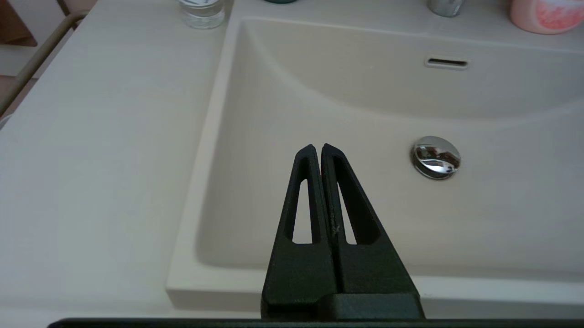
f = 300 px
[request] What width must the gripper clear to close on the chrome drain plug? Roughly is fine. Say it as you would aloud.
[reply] Seven centimetres
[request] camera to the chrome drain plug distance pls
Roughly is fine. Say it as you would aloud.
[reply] Forty-two centimetres
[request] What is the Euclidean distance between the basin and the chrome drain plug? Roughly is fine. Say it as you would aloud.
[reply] Eighteen centimetres
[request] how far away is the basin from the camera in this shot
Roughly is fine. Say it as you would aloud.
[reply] Forty-five centimetres
